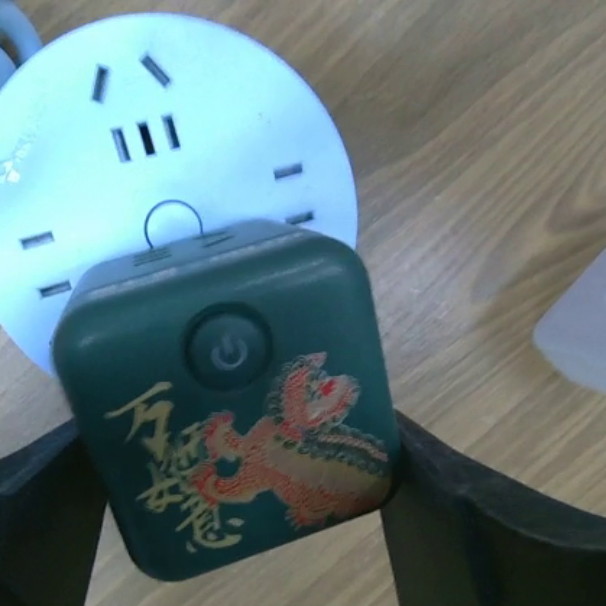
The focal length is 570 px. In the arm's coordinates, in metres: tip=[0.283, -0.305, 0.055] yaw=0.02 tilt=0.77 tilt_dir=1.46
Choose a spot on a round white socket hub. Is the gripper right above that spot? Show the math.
Round white socket hub: pixel (148, 130)
Where the gripper would land: (243, 416)
Gap right in the image ≈ -0.023 m
Gap up in the image ≈ 0.070 m
Image right, in the arm's axes = (cos(yaw), sin(yaw)) = (cos(0.02), sin(0.02)) = (1.000, 0.020)
Image up, in the arm's axes = (-sin(yaw), cos(yaw)) = (-0.020, 1.000)
Move = gap right × image right + gap up × image up = -0.023 × (1.000, 0.020) + 0.070 × (-0.020, 1.000) = (-0.024, 0.070) m
New position = tip + move = (0.283, -0.305) + (-0.024, 0.070) = (0.259, -0.235) m
Distance to move = √((-0.024)² + 0.070²) = 0.074 m
Lined up (within 0.02 m)? 0.074 ≥ 0.02, so no
